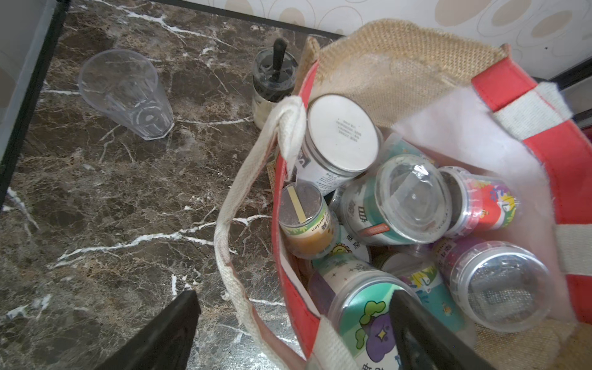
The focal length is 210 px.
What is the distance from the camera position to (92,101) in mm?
242

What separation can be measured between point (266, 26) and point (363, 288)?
469 mm

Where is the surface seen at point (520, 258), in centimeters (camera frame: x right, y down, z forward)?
(17.8, 5.4, 16.2)

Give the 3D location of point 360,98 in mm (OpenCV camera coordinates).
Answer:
(75, -91, 232)

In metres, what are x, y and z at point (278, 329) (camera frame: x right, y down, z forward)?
(-0.021, 0.198, 0.302)

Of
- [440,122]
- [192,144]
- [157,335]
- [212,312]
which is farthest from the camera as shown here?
[192,144]

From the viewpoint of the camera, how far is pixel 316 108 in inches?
8.00

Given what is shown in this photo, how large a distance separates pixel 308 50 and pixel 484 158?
223 millimetres

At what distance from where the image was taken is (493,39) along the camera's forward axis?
1.601ft

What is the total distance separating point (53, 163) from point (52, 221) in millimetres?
78

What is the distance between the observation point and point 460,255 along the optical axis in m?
0.185

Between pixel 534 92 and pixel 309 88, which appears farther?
pixel 534 92

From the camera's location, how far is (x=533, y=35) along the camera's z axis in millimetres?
477

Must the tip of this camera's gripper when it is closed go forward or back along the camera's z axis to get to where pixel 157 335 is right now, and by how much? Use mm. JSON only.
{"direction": "back", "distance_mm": 34}

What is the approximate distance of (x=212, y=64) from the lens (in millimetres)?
376

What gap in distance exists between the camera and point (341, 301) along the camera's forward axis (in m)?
0.162

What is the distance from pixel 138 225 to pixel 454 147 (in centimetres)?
42.2

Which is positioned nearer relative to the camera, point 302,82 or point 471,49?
point 302,82

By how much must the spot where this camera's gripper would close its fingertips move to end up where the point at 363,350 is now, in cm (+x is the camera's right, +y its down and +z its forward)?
(5.4, 6.9, 6.4)

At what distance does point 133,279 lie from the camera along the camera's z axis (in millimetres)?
282

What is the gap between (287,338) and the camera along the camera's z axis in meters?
0.302

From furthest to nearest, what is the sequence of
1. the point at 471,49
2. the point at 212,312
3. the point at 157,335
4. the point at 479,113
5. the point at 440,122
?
the point at 212,312 > the point at 440,122 > the point at 479,113 > the point at 471,49 > the point at 157,335

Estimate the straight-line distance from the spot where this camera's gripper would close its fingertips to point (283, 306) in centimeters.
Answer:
24.7

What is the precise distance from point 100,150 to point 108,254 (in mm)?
143

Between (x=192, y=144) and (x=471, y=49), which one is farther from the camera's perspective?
(x=192, y=144)

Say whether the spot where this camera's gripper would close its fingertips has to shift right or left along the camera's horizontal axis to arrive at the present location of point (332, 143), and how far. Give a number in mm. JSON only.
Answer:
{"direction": "right", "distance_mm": 37}

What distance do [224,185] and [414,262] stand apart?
27.4cm
